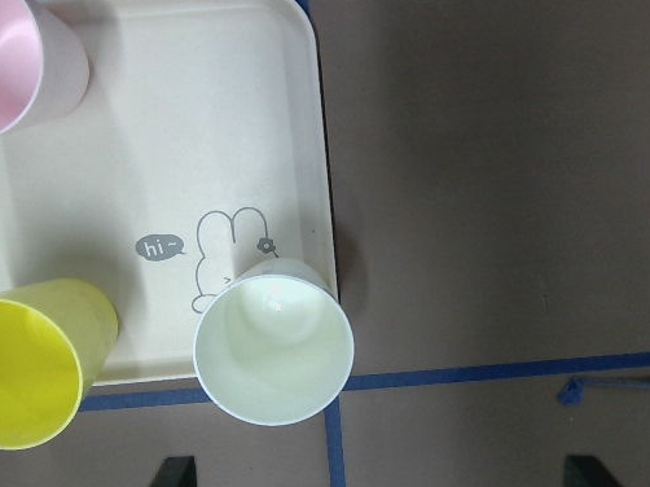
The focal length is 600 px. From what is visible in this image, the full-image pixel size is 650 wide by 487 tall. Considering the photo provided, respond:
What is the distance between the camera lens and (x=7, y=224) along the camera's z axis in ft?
1.09

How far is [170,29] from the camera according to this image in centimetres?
31.6

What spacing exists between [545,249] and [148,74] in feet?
0.79

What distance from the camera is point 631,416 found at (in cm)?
36.4

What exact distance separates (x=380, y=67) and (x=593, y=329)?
0.649 feet

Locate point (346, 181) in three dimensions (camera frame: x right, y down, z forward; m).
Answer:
(0.012, -0.034, 0.334)

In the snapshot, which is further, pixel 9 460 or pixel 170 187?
pixel 9 460

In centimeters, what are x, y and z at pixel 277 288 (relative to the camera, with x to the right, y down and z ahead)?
(-2.6, 2.5, 33.4)

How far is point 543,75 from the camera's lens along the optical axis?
1.061 ft

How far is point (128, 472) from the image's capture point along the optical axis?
1.201ft

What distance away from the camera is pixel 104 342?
0.32 m

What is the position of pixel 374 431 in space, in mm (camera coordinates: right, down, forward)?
(30, 115, 363)

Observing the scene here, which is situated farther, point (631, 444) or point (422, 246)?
point (631, 444)

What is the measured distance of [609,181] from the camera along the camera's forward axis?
0.34 metres

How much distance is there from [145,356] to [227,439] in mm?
70

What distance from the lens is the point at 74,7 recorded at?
1.026 feet

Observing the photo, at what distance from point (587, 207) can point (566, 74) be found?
7.5 centimetres

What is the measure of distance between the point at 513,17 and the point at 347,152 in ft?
0.37

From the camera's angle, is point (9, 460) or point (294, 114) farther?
point (9, 460)

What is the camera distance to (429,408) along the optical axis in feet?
1.18

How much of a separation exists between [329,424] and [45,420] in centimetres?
15.6
